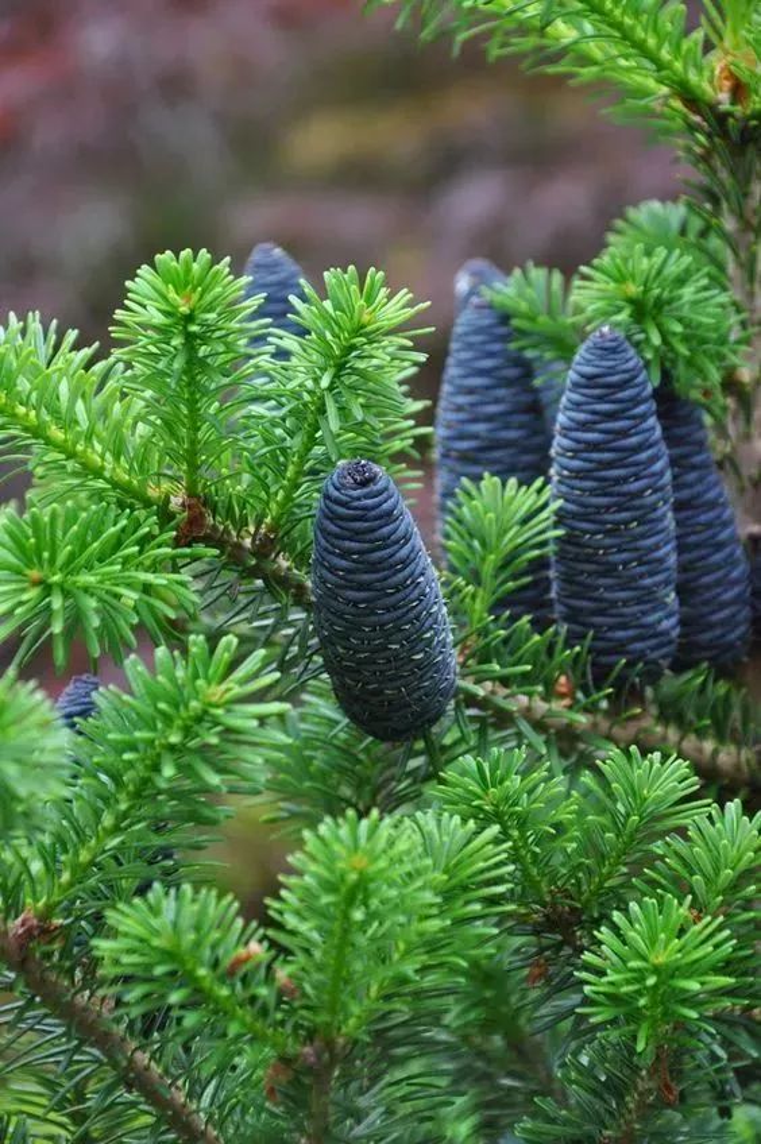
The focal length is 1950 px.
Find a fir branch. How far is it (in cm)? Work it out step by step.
Position in the image: (335, 391)
Endpoints: (267, 534), (383, 275)
Apparent size = √((383 - 267)² + (534 - 275)²) = 284 px
Physical size ≈ 5.0 cm
Depth = focal length × physical size / apparent size = 1950 × 5.0 / 284 = 34.3 cm
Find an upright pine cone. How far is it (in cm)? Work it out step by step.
Position in the image: (490, 416)
Endpoints: (466, 265), (520, 613)
Apparent size = √((520 - 466)² + (613 - 265)²) = 352 px
Physical size ≈ 7.8 cm
Depth = focal length × physical size / apparent size = 1950 × 7.8 / 352 = 43.2 cm
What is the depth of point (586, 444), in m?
0.381
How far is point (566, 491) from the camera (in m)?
0.388
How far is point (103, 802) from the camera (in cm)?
32.6
